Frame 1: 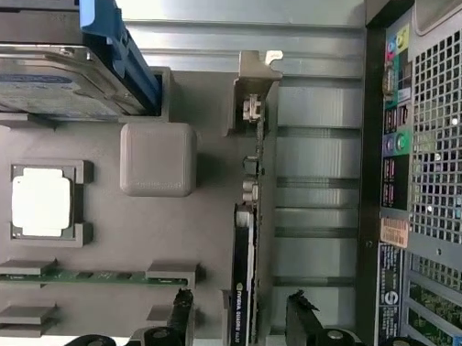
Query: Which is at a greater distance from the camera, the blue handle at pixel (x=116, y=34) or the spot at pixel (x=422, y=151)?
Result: spot at pixel (x=422, y=151)
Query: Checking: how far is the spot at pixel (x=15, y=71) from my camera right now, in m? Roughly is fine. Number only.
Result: 0.15
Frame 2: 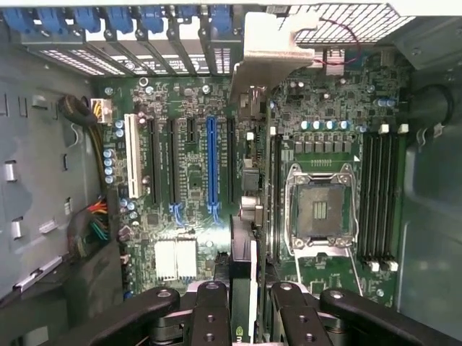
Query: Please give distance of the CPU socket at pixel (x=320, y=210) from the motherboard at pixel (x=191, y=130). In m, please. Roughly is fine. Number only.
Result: 0.16
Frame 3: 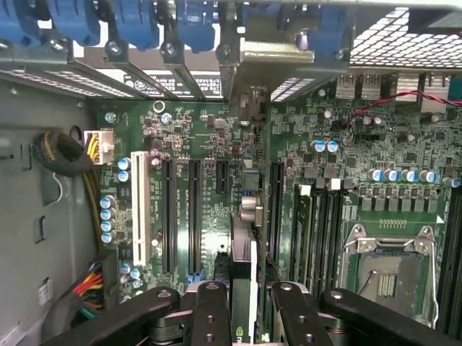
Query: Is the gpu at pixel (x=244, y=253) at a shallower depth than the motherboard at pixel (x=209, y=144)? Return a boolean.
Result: True
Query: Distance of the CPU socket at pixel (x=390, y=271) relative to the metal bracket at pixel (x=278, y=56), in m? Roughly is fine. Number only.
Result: 0.21
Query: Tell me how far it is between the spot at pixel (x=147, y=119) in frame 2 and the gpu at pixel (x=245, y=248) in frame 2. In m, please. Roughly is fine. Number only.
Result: 0.21
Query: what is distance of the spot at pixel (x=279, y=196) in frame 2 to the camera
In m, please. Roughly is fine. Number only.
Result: 0.30
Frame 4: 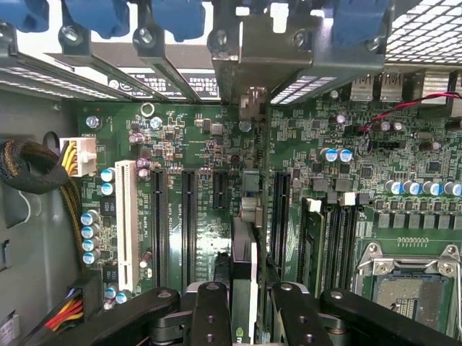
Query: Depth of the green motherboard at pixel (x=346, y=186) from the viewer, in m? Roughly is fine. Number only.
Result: 0.19
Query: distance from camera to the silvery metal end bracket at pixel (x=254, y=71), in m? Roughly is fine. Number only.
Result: 0.09
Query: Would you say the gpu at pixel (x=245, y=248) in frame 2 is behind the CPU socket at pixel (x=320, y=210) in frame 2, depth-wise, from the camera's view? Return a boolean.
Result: False
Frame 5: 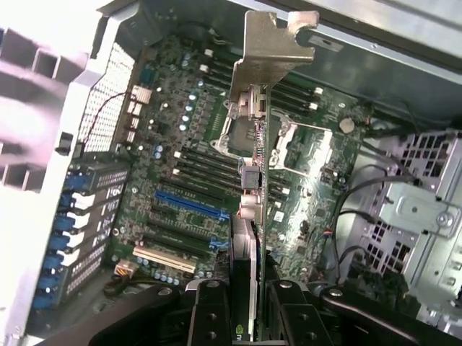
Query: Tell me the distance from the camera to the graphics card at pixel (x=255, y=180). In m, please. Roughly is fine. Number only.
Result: 0.13
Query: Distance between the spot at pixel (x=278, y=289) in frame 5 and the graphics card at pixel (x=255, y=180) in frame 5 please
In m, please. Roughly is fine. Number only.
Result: 0.05
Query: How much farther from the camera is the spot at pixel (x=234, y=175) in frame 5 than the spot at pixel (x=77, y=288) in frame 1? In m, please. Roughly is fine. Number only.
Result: 0.11
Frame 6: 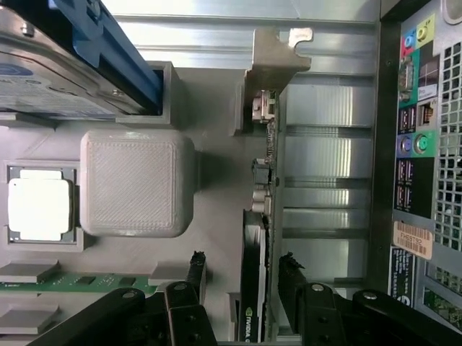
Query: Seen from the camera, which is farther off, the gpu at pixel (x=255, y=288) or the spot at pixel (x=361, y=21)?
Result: spot at pixel (x=361, y=21)
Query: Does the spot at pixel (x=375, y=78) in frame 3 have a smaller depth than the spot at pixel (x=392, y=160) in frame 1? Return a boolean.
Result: True
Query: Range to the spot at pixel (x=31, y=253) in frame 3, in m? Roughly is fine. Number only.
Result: 0.16
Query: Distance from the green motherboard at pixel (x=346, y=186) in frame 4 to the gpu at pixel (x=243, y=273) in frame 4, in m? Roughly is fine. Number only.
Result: 0.10
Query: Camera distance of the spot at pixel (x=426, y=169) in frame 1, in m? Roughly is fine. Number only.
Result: 0.22
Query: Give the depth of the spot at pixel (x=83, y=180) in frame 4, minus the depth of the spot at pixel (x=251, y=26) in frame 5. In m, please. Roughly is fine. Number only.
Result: 0.10
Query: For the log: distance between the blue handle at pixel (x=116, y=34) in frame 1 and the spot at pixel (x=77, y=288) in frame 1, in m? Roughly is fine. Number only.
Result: 0.21
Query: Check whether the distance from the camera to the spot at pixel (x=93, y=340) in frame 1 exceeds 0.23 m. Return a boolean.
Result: False
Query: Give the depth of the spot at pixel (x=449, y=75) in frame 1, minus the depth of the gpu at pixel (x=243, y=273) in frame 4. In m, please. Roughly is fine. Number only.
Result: 0.07
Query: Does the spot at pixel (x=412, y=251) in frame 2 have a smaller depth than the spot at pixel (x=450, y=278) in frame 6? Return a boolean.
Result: False
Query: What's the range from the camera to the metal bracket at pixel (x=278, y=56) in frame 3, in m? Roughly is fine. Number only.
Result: 0.10
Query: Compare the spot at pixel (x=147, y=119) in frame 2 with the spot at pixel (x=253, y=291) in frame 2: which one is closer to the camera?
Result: spot at pixel (x=253, y=291) in frame 2
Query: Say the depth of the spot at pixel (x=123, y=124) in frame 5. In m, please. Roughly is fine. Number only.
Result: 0.36
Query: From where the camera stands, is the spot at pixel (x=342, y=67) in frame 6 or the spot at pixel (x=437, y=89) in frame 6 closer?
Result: spot at pixel (x=437, y=89) in frame 6
